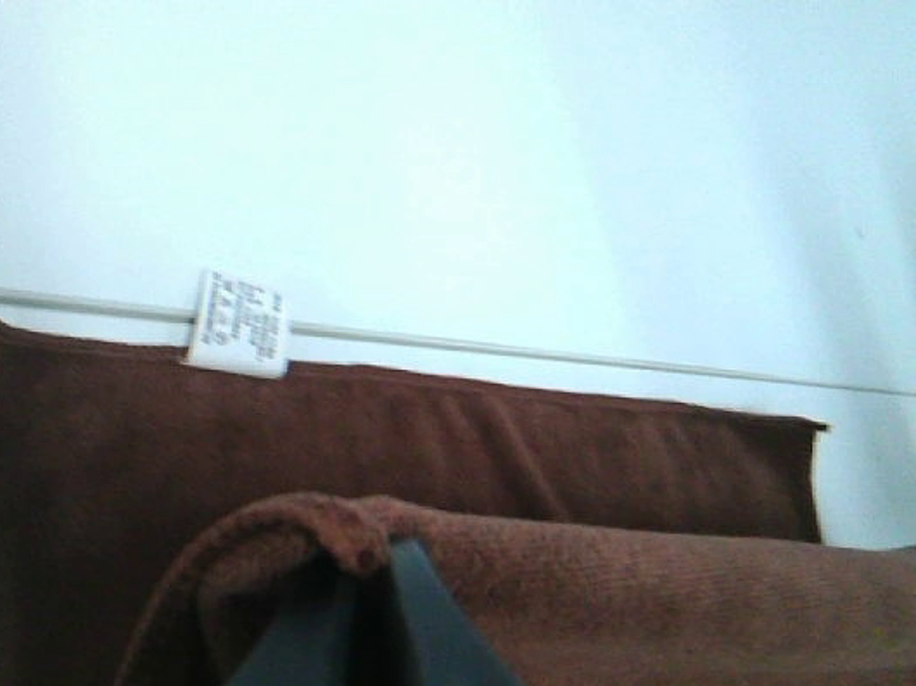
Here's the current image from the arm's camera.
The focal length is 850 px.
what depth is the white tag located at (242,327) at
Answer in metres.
Roughly 0.241m.
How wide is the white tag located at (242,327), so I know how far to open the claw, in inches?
Roughly 1.0in.
